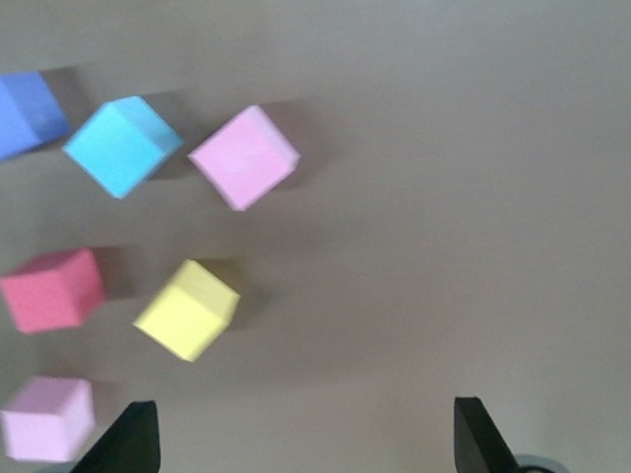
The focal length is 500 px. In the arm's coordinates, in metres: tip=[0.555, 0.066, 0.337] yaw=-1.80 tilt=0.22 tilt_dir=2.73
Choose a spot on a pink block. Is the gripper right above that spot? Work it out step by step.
Pink block: at (246, 158)
Going straight down, the gripper lands at: (338, 172)
Error right in the picture ≈ -0.076 m
Error up in the picture ≈ 0.026 m
Picture right, in the arm's axes = (cos(yaw), sin(yaw)) = (cos(-1.80), sin(-1.80)) = (-0.227, -0.974)
Picture up, in the arm's axes = (-sin(yaw), cos(yaw)) = (0.974, -0.227)
Move = error right × picture right + error up × picture up = -0.076 × (-0.227, -0.974) + 0.026 × (0.974, -0.227) = (0.043, 0.068) m
Goal = tip + move = (0.555, 0.066) + (0.043, 0.068) = (0.598, 0.134) m
Distance to move = √(0.043² + 0.068²) = 0.080 m
Lined up (within 0.02 m)? 0.080 ≥ 0.02, so no
